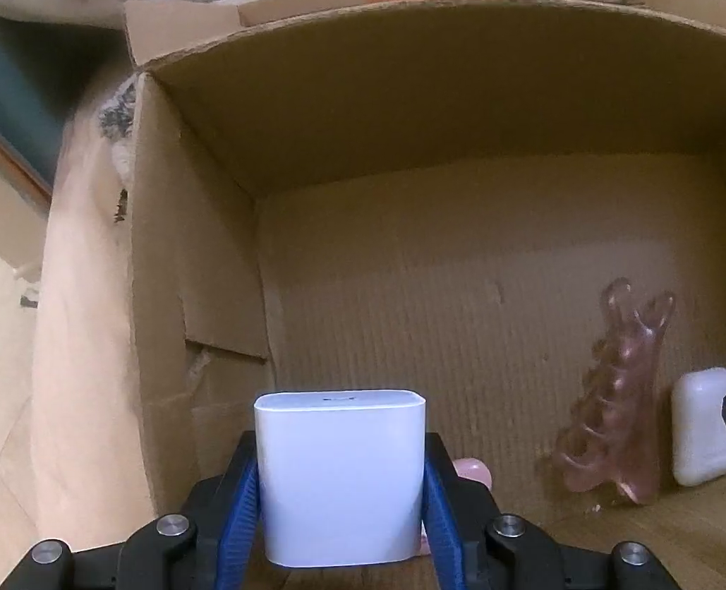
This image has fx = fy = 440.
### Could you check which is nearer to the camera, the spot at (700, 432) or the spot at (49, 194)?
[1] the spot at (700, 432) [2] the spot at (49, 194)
[1] the spot at (700, 432)

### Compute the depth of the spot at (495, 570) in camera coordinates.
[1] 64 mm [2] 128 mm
[1] 64 mm

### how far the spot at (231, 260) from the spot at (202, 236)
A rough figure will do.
25 mm

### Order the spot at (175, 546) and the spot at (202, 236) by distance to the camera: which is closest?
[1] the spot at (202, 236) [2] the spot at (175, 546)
[2] the spot at (175, 546)

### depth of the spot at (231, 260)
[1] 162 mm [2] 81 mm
[1] 162 mm

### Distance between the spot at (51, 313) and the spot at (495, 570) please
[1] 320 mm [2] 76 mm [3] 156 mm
[1] 320 mm

